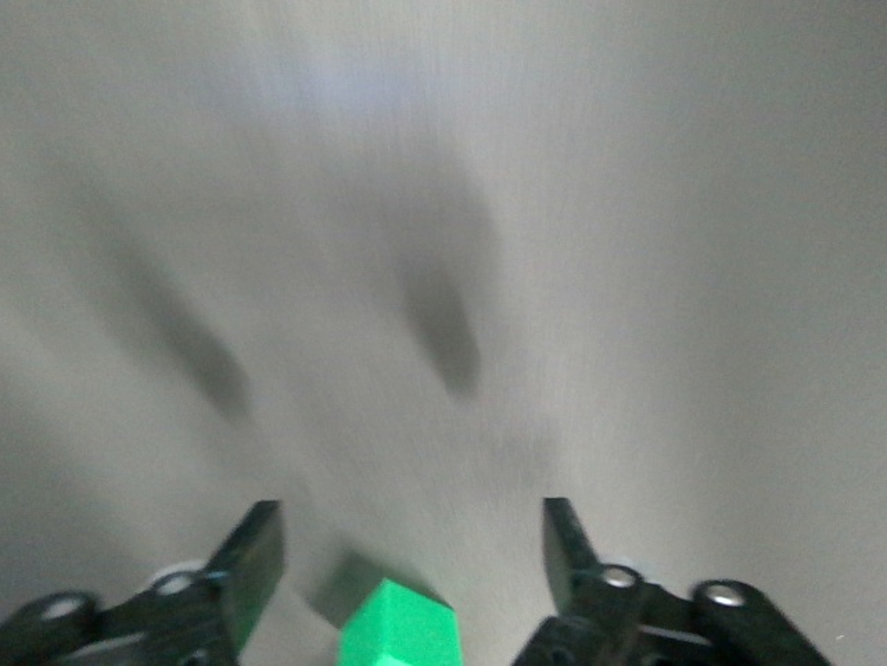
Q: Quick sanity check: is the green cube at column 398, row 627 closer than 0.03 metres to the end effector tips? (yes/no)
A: No.
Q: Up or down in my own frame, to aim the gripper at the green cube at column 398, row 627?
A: Down.
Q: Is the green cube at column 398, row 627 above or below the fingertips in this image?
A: Below.
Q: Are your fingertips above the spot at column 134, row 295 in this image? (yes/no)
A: No.
